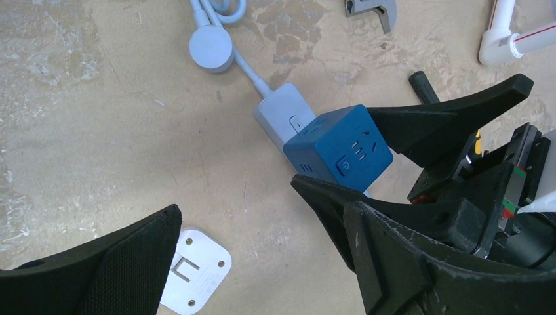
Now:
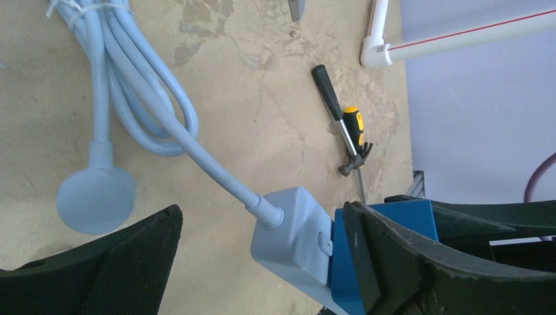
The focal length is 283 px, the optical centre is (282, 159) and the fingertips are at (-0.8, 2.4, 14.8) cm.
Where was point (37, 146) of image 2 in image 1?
[177, 154]
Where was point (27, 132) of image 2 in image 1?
[173, 144]
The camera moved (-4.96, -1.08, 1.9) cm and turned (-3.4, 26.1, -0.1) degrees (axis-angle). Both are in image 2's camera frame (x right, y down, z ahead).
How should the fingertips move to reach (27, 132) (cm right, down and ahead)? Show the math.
Same point in image 1: (173, 144)
Lens distortion: small
Corrected for the turn = (173, 144) rotated by (3.4, -26.1, 0.1) degrees = (-25, 118)
Shift in x = -25 - 27 = -52 px
Pixels from centre = -25 - 282 = -307 px
Depth = (focal length * move right - pixels from centre * move ahead) / shift = (283 * (-4.96) - (-307) * 1.9) / (-52) = (-1403.68 - (-583.3)) / (-52) = -820.38 / (-52) = 15.8 cm
Right of the camera: about -14.5 cm
Down from the camera: about -1.6 cm
From the fingertips = (right, down, depth) - fingertips = (-14.5, -1.6, 15.8) - (-0.8, 2.4, 14.8) = (-13.7, -4.0, 1.0) cm
Between the fingers? no
